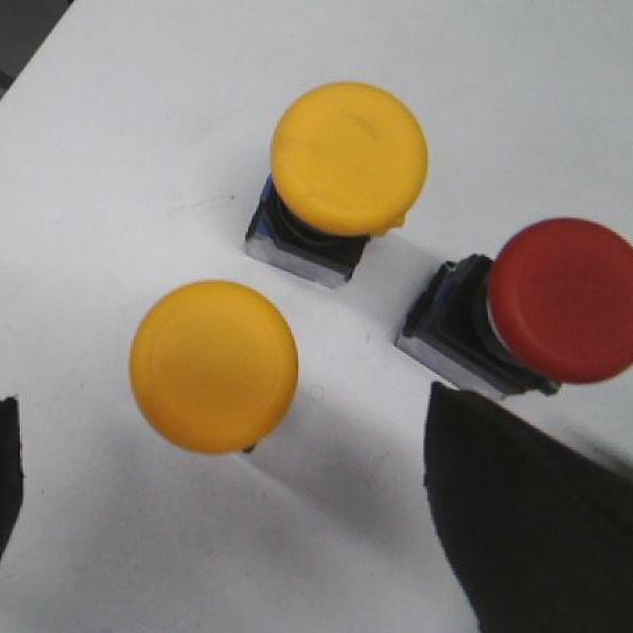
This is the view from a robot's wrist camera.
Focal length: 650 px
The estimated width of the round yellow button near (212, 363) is 0.037 meters.
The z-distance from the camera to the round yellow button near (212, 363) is 0.144 meters.
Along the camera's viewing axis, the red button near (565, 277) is 0.150 meters out.
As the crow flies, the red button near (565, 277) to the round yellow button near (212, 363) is 0.084 meters.
